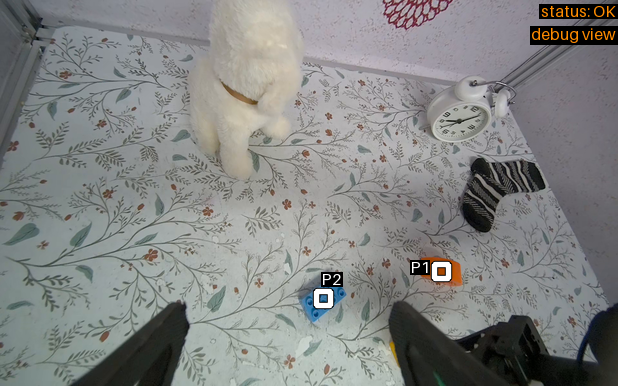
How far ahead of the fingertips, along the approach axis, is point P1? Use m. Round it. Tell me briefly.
0.20m or so.
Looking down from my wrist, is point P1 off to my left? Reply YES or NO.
NO
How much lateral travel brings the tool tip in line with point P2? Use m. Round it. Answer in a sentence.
It's 0.04m to the right.
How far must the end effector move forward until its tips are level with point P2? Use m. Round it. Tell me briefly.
Approx. 0.15m.
